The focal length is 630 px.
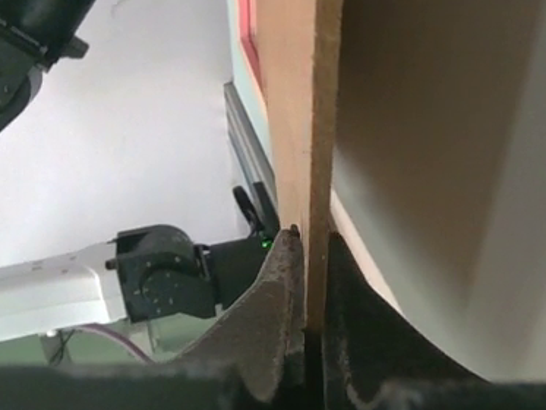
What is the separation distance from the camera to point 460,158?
0.216 m

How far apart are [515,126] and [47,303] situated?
0.468 metres

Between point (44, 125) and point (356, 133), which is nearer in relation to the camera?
point (356, 133)

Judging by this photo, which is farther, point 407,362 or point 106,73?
point 106,73

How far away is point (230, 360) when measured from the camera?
7.7 cm

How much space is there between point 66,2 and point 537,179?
0.405m

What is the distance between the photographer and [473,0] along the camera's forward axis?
18.7 cm

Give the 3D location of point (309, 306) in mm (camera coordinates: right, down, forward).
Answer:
(6, 16, 100)

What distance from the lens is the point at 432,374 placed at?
0.076m

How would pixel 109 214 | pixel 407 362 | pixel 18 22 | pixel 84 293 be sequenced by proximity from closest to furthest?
pixel 407 362
pixel 18 22
pixel 84 293
pixel 109 214

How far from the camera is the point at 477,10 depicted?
0.186m

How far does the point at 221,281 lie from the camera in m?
0.581

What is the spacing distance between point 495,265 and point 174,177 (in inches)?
28.68

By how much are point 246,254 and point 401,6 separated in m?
0.377

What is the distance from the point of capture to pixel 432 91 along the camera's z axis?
8.96 inches

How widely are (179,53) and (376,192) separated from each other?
1.776ft

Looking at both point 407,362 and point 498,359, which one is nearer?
point 407,362

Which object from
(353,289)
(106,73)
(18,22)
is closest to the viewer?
(353,289)

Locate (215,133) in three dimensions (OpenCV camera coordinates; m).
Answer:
(-0.077, -0.098, 0.874)

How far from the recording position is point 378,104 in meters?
0.287

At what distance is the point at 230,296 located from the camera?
1.926ft

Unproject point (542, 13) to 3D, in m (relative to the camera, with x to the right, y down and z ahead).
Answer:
(0.069, -0.049, 0.155)

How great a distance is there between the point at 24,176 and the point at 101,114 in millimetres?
132
